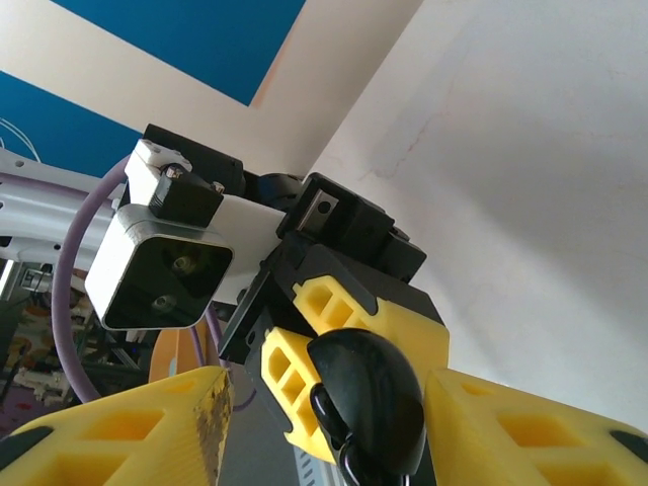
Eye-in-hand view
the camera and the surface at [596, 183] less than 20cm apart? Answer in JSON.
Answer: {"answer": false}
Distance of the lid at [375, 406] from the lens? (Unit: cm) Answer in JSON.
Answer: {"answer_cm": 9.2}
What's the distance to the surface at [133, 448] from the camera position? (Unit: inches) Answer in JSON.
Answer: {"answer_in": 2.3}
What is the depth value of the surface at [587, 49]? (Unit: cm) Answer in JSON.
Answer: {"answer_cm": 31.8}
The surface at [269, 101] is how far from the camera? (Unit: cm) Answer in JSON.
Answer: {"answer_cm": 66.3}
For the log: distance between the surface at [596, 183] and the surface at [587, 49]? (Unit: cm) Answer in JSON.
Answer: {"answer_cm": 12.4}
